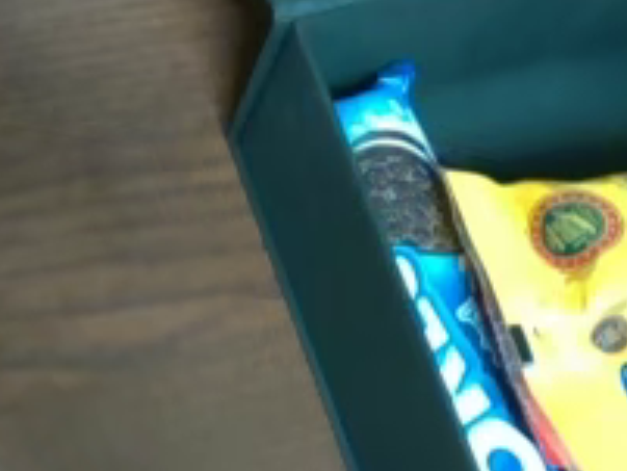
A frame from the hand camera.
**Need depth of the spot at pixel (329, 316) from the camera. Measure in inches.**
Somewhere near 13.0 inches.

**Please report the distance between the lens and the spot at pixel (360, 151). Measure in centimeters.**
The depth is 33.1 centimeters.

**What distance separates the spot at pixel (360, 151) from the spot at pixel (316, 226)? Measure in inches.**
It comes to 1.1 inches.

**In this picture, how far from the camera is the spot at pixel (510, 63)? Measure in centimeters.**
It's about 40.3 centimeters away.

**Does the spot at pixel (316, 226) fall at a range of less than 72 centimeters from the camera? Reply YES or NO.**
YES

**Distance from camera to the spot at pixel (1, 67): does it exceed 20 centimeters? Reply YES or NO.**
YES

